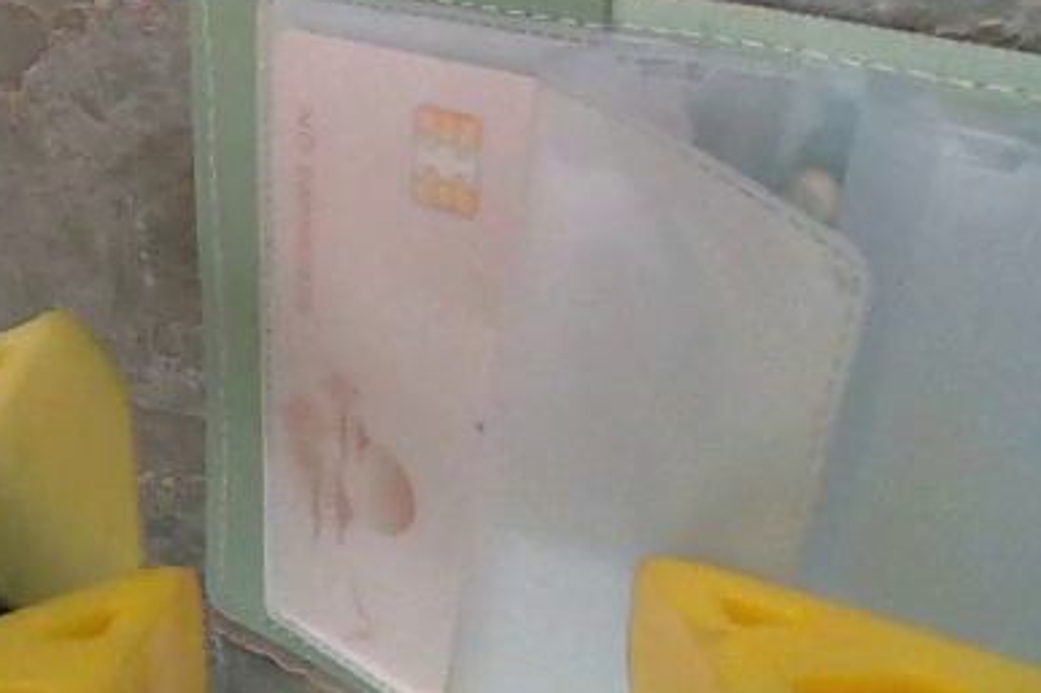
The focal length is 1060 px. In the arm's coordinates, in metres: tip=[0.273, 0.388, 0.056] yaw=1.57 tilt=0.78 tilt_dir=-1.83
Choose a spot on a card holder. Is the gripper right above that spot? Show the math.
Card holder: pixel (230, 276)
Spot straight below the gripper: (571, 503)
Offset right in the image ≈ -0.056 m
Offset up in the image ≈ 0.012 m
Image right, in the arm's axes = (cos(yaw), sin(yaw)) = (cos(1.57), sin(1.57)) = (0.001, 1.000)
Image up, in the arm's axes = (-sin(yaw), cos(yaw)) = (-1.000, 0.001)
Move = offset right × image right + offset up × image up = -0.056 × (0.001, 1.000) + 0.012 × (-1.000, 0.001) = (-0.012, -0.056) m
New position = tip + move = (0.273, 0.388) + (-0.012, -0.056) = (0.261, 0.332) m
Length of the move = √((-0.012)² + (-0.056)²) = 0.057 m
Lined up (within 0.02 m)? 0.057 ≥ 0.02, so no
